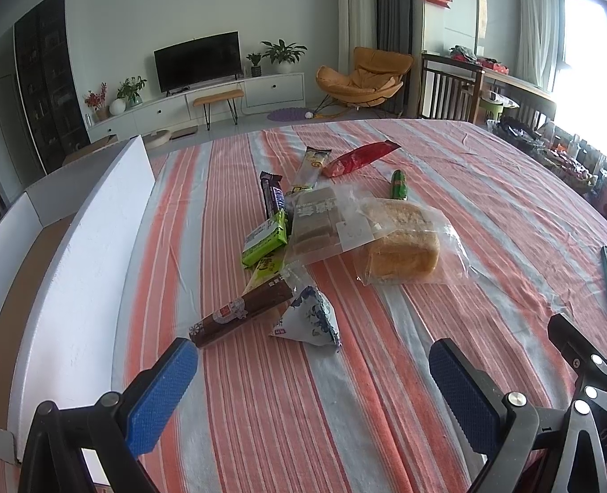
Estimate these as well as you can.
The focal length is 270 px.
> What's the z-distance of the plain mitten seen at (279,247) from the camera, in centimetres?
I can't find the plain mitten in this picture.
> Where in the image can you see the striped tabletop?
(508,205)
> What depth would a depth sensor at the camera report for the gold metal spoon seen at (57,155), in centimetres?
I can't tell, because I don't see any gold metal spoon.
